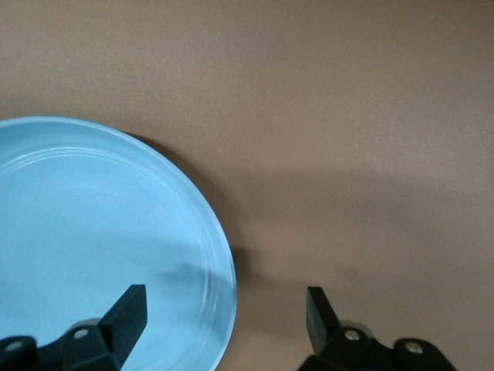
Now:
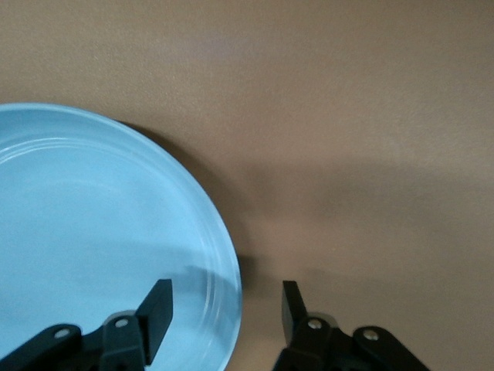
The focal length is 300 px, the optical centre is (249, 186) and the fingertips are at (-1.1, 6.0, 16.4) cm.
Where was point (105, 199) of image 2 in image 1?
[111, 204]
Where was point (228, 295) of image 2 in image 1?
[224, 291]
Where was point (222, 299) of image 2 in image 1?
[219, 295]
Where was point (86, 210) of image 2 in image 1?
[93, 213]
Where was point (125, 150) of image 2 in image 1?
[132, 159]
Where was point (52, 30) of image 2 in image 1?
[68, 49]
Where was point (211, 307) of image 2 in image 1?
[209, 302]
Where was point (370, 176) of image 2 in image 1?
[354, 186]
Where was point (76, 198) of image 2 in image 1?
[84, 202]
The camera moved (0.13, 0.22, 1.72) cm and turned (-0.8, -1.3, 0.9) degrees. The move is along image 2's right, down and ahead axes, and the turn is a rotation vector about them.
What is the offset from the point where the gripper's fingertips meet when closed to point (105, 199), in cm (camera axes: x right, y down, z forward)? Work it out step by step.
In image 1: (111, 204)
Lens distortion: small
Corrected for the turn = (111, 204) rotated by (0.8, 1.3, -0.9) degrees = (120, 202)
Disparity in x = 120 - 105 = 15 px
Pixels from centre = 120 - 249 = -129 px
Depth = (focal length × move right - pixels from centre × move ahead) / disparity = (300 × 0.13 - (-129) × 1.72) / 15 = (39 - (-221.88)) / 15 = 260.88 / 15 = 17.4 cm
Right of the camera = (x - centre x) × depth / focal length = (105 - 249) × 17.4 / 300 = -8.4 cm
Down from the camera = (y - centre y) × depth / focal length = (199 - 186) × 17.4 / 300 = 0.8 cm
Offset = (right, down, depth) - fingertips = (-8.4, 0.8, 17.4) - (-1.1, 6.0, 16.4) = (-7.3, -5.2, 1.0) cm
Between the fingers? no
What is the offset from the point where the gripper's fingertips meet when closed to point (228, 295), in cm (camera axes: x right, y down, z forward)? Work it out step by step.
In image 1: (224, 291)
Lens distortion: small
Corrected for the turn = (224, 291) rotated by (0.8, 1.3, -0.9) degrees = (233, 286)
Disparity in y = 286 - 295 = -9 px, too small to triangulate
Estimated depth ≈ 17.1 cm
Right of the camera = (x - centre x) × depth / focal length = (228 - 249) × 17.1 / 300 = -1.2 cm
Down from the camera = (y - centre y) × depth / focal length = (295 - 186) × 17.1 / 300 = 6.2 cm
Offset = (right, down, depth) - fingertips = (-1.2, 6.2, 17.1) - (-1.1, 6.0, 16.4) = (-0.1, 0.2, 0.7) cm
Between the fingers? maybe
